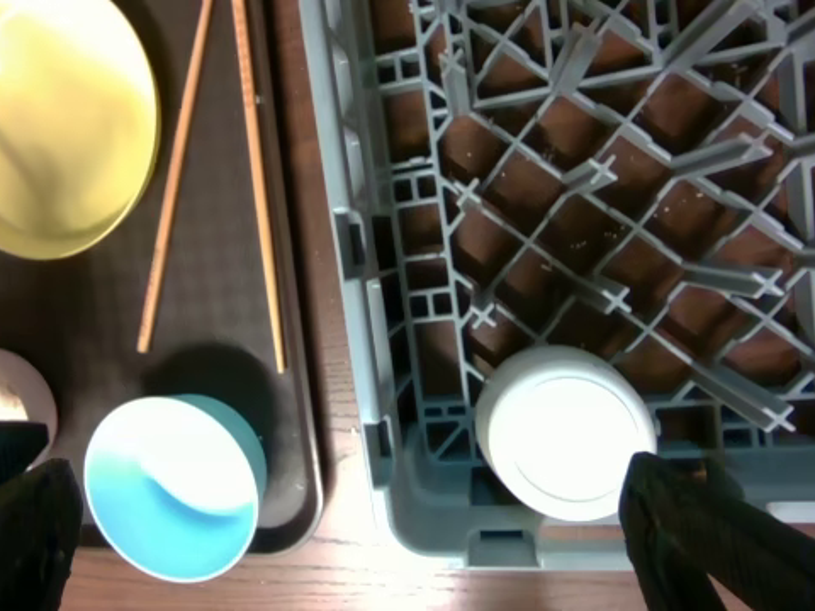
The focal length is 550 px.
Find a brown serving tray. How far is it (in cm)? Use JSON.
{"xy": [294, 493], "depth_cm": 36.5}
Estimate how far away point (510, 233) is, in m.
0.312
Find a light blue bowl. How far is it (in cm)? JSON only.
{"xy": [170, 493], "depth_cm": 38.3}
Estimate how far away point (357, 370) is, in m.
0.244
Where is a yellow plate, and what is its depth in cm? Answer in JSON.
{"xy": [39, 117], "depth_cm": 37.9}
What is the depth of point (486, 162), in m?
0.311
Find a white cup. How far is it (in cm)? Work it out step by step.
Location: (567, 431)
Opposite edges: (517, 497), (607, 363)
Size in pixels = √((607 − 517)² + (497 − 363)²) = 161 px
True size ≈ 5.9 cm
Depth = focal length × true size / size in pixels = 550 × 5.9 / 161 = 20.2 cm
